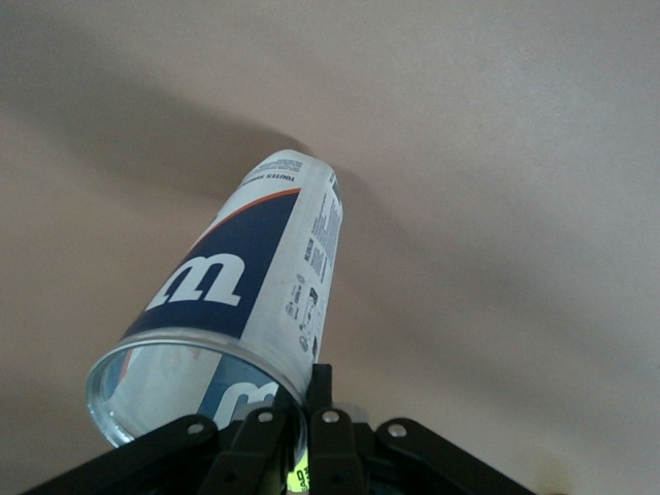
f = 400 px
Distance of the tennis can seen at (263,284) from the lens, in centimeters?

It's 14.4 cm away.

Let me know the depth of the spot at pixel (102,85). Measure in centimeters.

Estimated at 29.7 cm.

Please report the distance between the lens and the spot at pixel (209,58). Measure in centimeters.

Approximately 29.1 cm.

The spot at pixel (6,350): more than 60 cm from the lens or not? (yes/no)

no

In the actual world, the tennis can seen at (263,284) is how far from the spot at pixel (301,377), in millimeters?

approx 35 mm

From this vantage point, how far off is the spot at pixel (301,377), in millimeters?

Maybe 134 mm.

